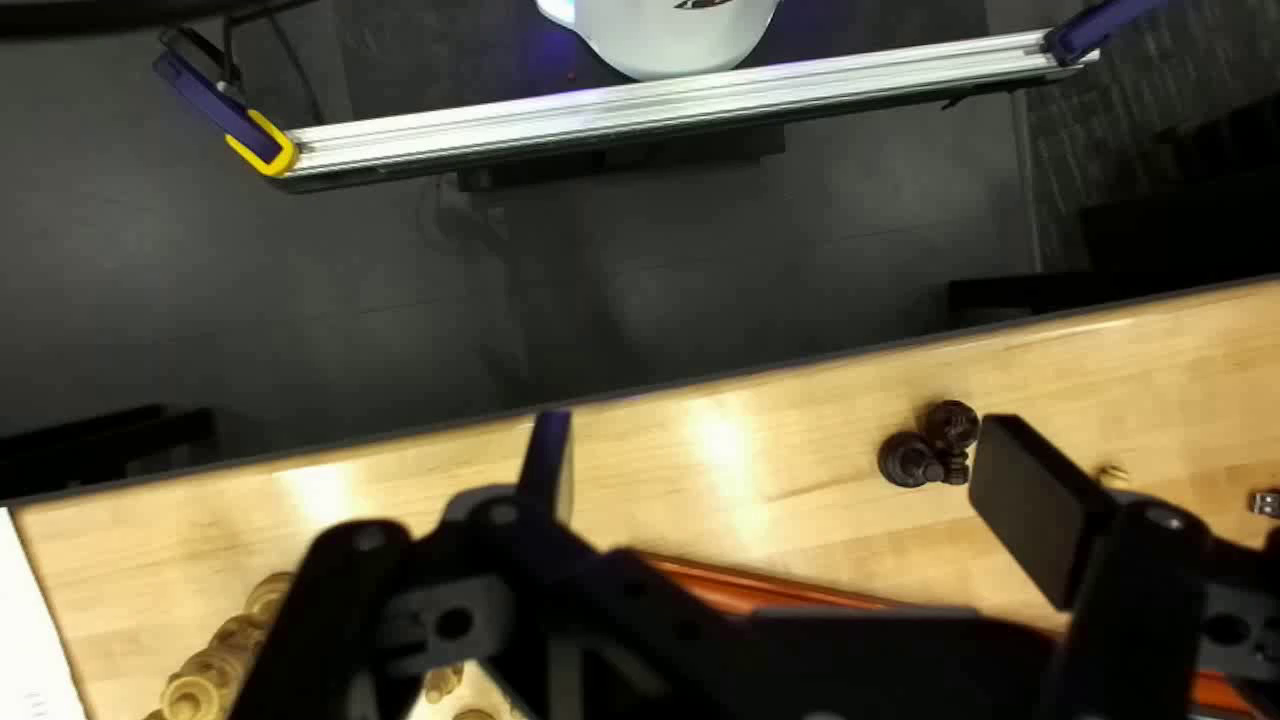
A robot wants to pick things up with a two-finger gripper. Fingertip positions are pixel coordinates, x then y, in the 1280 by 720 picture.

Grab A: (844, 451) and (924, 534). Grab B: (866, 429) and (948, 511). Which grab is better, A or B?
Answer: B

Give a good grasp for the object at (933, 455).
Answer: [[897, 506], [947, 376]]

